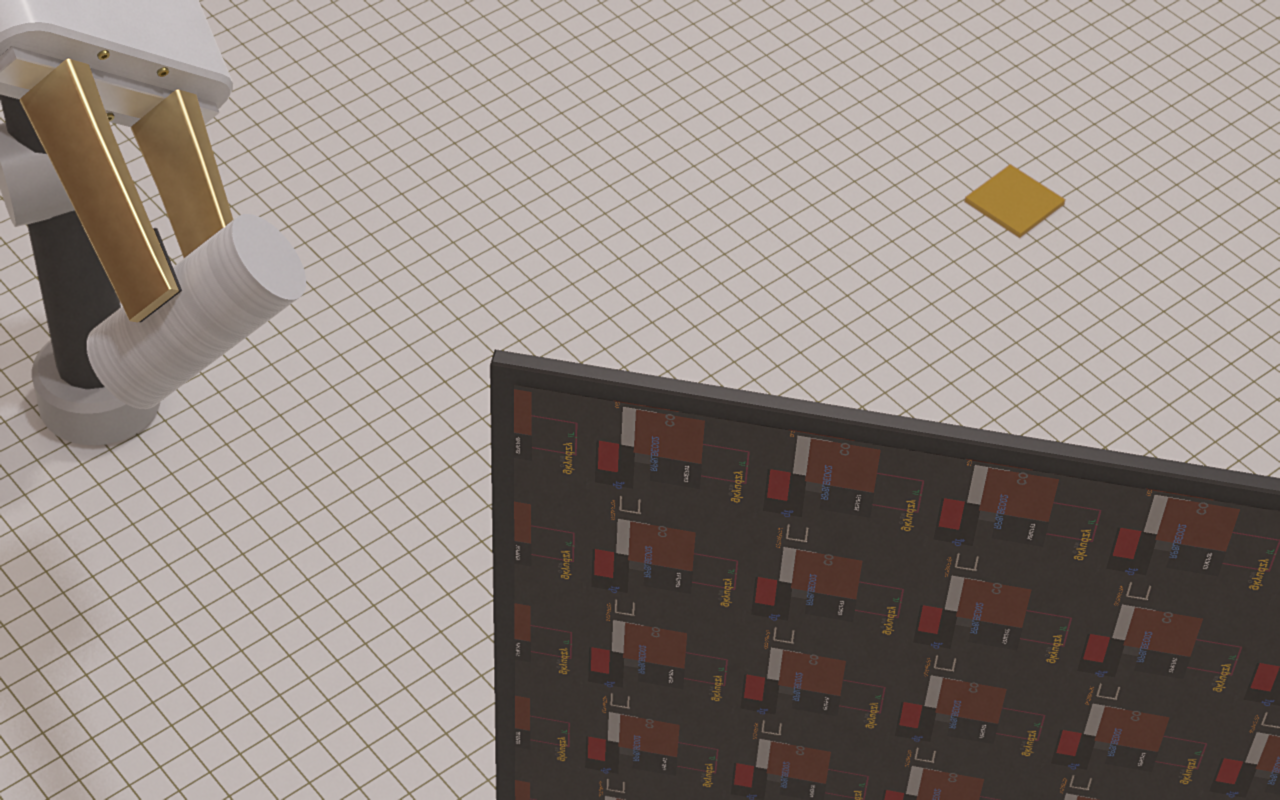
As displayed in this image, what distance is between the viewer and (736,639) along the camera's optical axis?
979mm

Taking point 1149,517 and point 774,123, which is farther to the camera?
point 774,123

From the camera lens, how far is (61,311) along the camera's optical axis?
1342mm

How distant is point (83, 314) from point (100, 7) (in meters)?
0.393

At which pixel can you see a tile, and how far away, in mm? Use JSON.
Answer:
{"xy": [1014, 200], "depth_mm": 1562}

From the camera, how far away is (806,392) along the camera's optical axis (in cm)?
145.2

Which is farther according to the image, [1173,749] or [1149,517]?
[1173,749]

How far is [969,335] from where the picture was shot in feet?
4.880

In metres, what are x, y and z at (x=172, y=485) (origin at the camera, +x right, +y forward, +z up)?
(-0.262, 1.387, -0.048)

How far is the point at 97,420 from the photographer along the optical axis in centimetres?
138.5

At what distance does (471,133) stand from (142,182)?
0.692 feet

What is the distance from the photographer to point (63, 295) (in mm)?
1331

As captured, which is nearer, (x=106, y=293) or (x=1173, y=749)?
(x=1173, y=749)

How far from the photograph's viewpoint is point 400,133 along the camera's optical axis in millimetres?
1590

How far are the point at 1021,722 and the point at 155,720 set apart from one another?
502 millimetres

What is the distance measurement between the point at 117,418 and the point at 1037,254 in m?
0.570

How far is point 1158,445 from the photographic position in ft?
4.703

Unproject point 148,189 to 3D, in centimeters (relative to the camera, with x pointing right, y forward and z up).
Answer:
(-30.8, 154.7, 13.2)
